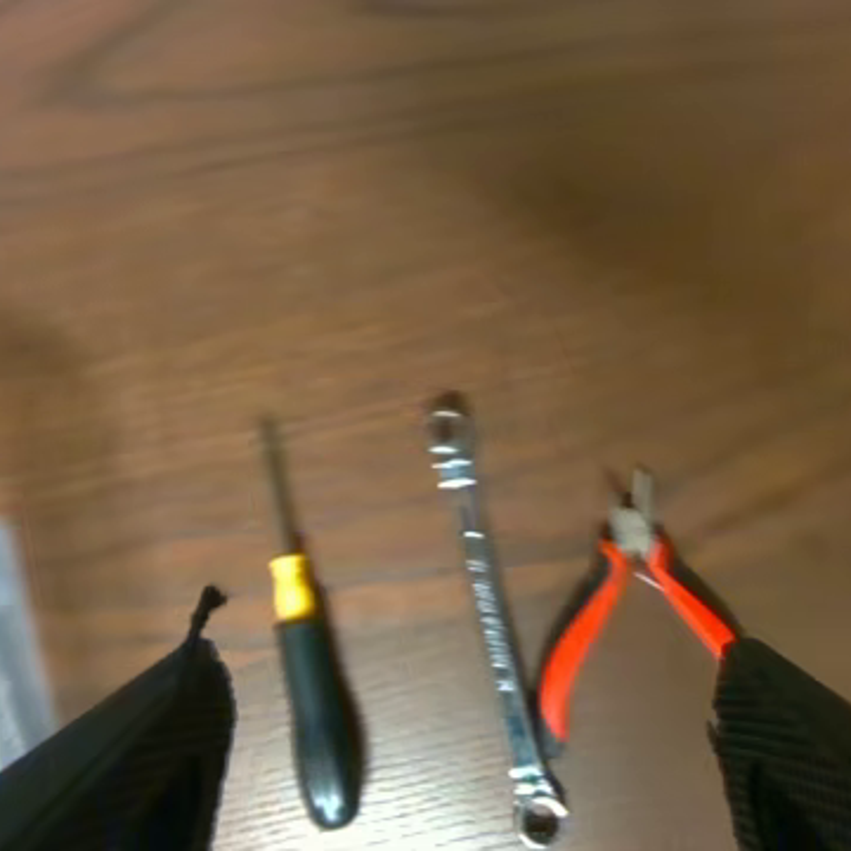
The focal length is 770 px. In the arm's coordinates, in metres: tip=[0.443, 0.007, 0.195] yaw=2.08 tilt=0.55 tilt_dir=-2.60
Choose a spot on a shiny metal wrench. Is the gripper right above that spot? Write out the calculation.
Shiny metal wrench: pixel (540, 814)
Going straight down, the gripper lands at: (482, 577)
Error right in the image: about 0.022 m
Error up in the image: about -0.089 m
Image right, in the arm's axes = (cos(yaw), sin(yaw)) = (cos(2.08), sin(2.08)) = (-0.487, 0.873)
Image up, in the arm's axes = (-sin(yaw), cos(yaw)) = (-0.873, -0.487)
Move = error right * image right + error up * image up = 0.022 * (-0.487, 0.873) + (-0.089) * (-0.873, -0.487) = (0.067, 0.063) m
Goal = tip + move = (0.443, 0.007) + (0.067, 0.063) = (0.510, 0.070) m
Length of the move = sqrt(0.067^2 + 0.063^2) = 0.092 m
Lined up (within 0.02 m)? 0.092 >= 0.02, so no
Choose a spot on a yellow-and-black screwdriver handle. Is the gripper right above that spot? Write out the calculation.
Yellow-and-black screwdriver handle: pixel (325, 729)
Going straight down, the gripper lands at: (482, 577)
Error right in the image: about -0.057 m
Error up in the image: about -0.054 m
Image right, in the arm's axes = (cos(yaw), sin(yaw)) = (cos(2.08), sin(2.08)) = (-0.487, 0.873)
Image up, in the arm's axes = (-sin(yaw), cos(yaw)) = (-0.873, -0.487)
Move = error right * image right + error up * image up = -0.057 * (-0.487, 0.873) + (-0.054) * (-0.873, -0.487) = (0.075, -0.023) m
Goal = tip + move = (0.443, 0.007) + (0.075, -0.023) = (0.518, -0.016) m
Length of the move = sqrt(0.075^2 + (-0.023)^2) = 0.078 m
Lined up (within 0.02 m)? 0.078 >= 0.02, so no
